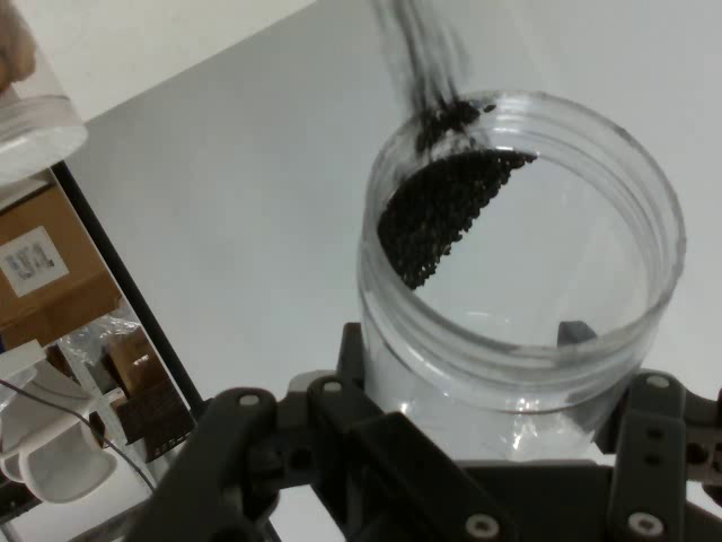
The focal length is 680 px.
Query: depth from camera for the spot at [142, 455]
Result: 178.6 cm
Query: depth from camera for the spot at [271, 145]
Result: 98.8 cm
Query: Which of the spot at [278, 87] and the spot at [46, 445] is at the front, depth-wise?
Result: the spot at [278, 87]
Query: Next: the spot at [147, 139] or the spot at [298, 438], which is closer to the camera?
Result: the spot at [298, 438]
Query: At what distance from the camera does the spot at [306, 339] appear?
Result: 104.9 cm
